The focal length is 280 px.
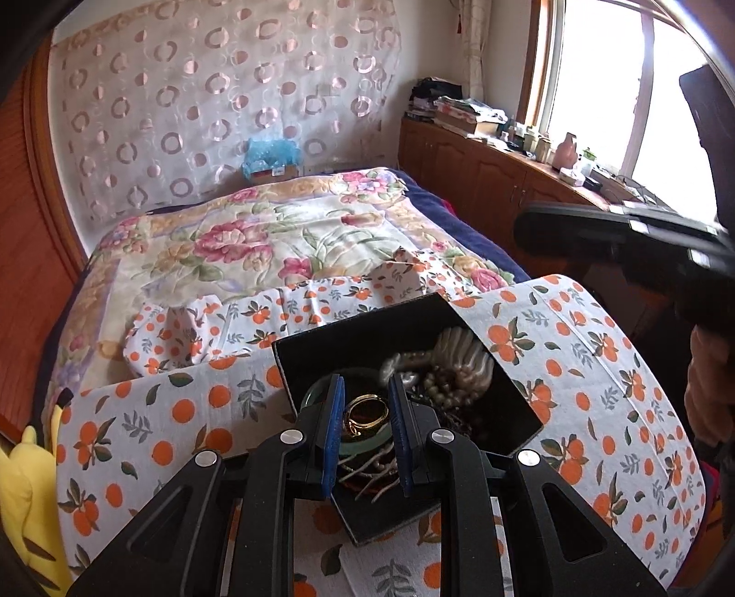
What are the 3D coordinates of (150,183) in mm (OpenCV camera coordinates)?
(-1387, -825, 1276)

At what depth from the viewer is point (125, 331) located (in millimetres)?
516

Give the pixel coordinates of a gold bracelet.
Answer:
[368,413]

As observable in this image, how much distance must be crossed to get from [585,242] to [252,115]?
1934 mm

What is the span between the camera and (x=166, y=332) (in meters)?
0.497

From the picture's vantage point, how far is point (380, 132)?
174.8 cm

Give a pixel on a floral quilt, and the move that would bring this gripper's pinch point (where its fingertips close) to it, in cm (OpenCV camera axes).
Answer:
(275,239), offset (-29.3, -27.0, 72.0)

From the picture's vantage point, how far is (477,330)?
26.2cm

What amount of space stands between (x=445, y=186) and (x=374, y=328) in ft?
5.772

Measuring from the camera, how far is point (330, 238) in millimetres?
866

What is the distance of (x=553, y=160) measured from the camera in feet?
3.636

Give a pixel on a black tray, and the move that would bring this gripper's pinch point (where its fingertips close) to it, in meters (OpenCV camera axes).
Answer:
(368, 329), offset (0.001, -0.023, 0.064)

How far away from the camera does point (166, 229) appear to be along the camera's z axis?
34.62 inches

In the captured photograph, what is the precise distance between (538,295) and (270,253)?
2.352ft

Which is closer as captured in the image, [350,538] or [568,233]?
[568,233]

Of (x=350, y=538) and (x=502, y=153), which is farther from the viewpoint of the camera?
(x=502, y=153)

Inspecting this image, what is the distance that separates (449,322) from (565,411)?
0.491 ft

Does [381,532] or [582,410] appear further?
[582,410]

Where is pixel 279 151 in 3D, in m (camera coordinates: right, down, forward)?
(-0.559, -1.035, 1.543)

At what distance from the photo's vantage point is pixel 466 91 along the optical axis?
1426 mm

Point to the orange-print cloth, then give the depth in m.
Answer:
(596, 391), 0.217 m

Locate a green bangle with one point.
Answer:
[321,391]
